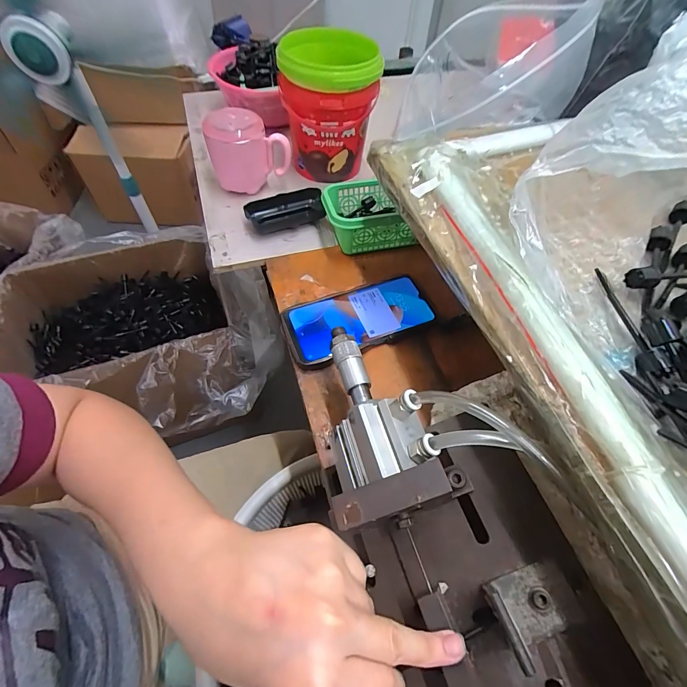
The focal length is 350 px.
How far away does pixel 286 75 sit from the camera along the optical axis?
0.448 meters

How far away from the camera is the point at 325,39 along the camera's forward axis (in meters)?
0.483

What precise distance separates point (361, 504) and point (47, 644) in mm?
200

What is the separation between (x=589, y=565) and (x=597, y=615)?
31 mm

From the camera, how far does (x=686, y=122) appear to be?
0.650 feet

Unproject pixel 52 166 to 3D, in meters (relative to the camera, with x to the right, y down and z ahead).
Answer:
(-1.202, -0.732, 1.466)

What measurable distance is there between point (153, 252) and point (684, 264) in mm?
934

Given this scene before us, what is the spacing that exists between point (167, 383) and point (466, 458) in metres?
0.592

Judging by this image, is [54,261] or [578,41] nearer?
[578,41]

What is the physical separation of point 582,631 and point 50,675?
0.308m

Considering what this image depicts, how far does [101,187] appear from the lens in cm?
145.6

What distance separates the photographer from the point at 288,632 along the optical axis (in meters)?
0.152

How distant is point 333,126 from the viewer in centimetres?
47.3

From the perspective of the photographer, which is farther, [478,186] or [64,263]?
[64,263]

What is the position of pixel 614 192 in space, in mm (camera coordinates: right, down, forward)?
(238, -133, 312)

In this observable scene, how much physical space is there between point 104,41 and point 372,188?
59.27 inches

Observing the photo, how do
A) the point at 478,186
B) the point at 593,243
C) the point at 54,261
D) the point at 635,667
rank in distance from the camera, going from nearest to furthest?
1. the point at 635,667
2. the point at 593,243
3. the point at 478,186
4. the point at 54,261

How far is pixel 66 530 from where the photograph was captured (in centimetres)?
34.2

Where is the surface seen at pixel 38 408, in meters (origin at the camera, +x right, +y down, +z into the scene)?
(-0.213, 0.045, 0.247)

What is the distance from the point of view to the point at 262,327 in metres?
0.740

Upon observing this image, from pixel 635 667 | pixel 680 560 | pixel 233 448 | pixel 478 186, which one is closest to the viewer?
pixel 680 560

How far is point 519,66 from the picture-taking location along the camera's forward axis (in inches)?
14.64

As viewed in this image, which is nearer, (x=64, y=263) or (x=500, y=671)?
(x=500, y=671)
